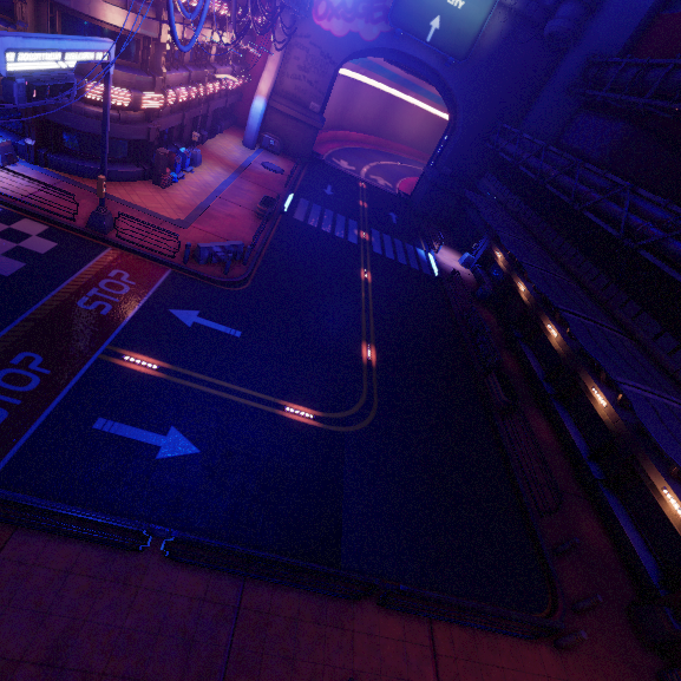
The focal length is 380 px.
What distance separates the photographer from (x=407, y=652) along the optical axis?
9412mm

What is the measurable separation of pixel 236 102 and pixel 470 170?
79.9ft

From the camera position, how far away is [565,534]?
47.5 ft

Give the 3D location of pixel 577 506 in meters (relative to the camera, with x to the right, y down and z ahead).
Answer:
(9.67, 6.77, 15.86)

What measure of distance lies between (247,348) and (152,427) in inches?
193

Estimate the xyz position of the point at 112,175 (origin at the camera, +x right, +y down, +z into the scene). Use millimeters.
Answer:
(-12166, -8835, 19628)

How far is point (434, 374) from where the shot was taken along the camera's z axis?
19112mm

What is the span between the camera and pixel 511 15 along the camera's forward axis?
30.1 m

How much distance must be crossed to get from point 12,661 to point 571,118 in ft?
144

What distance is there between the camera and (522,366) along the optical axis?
23194mm

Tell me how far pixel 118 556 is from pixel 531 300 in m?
24.3

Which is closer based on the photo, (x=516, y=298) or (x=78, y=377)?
(x=78, y=377)

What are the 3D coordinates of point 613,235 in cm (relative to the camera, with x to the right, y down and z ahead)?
(1439, -559, 2006)

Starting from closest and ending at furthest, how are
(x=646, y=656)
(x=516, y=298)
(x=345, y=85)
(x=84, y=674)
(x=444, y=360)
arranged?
(x=84, y=674) → (x=646, y=656) → (x=444, y=360) → (x=516, y=298) → (x=345, y=85)

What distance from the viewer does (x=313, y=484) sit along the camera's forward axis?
38.9 ft

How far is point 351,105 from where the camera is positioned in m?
52.0

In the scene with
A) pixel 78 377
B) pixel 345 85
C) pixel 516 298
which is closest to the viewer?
pixel 78 377

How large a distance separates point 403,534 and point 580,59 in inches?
1545

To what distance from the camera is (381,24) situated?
102 ft

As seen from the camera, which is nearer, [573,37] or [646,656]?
[646,656]

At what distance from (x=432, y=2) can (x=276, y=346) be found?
106ft

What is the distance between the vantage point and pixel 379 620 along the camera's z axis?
31.7 feet

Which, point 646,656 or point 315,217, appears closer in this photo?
point 646,656
